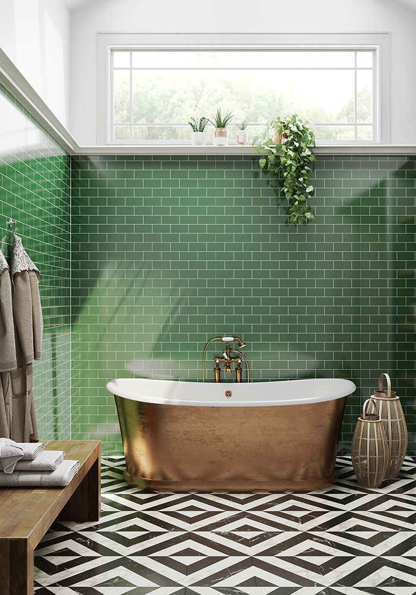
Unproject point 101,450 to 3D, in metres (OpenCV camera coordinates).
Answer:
(-0.91, 1.31, 4.91)

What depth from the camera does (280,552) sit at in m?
3.02

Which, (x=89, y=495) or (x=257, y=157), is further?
(x=257, y=157)

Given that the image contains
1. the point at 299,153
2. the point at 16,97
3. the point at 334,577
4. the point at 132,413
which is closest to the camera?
the point at 334,577

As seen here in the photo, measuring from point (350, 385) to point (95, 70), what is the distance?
132 inches

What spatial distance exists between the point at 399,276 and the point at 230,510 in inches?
98.0

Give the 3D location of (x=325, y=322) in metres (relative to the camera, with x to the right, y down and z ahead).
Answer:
(1.01, 0.21, 4.92)

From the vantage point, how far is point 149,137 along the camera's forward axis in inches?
198

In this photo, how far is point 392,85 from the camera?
4910mm

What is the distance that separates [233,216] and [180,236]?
0.48m

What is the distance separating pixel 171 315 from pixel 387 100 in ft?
8.59

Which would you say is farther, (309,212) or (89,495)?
(309,212)

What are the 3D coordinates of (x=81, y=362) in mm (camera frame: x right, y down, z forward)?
(-1082, 558, 4898)

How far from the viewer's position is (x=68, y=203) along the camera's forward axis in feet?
15.9

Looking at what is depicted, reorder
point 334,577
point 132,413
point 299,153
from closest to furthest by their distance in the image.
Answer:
point 334,577
point 132,413
point 299,153

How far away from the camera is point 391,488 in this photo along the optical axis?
4.07 metres

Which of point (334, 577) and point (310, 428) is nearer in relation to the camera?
point (334, 577)

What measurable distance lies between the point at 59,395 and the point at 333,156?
3021 millimetres

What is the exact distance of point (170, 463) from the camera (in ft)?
13.0

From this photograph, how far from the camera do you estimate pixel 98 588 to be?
2627mm

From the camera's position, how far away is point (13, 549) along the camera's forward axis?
203 cm

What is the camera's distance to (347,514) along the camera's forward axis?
11.7ft

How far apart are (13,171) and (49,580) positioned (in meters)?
2.22
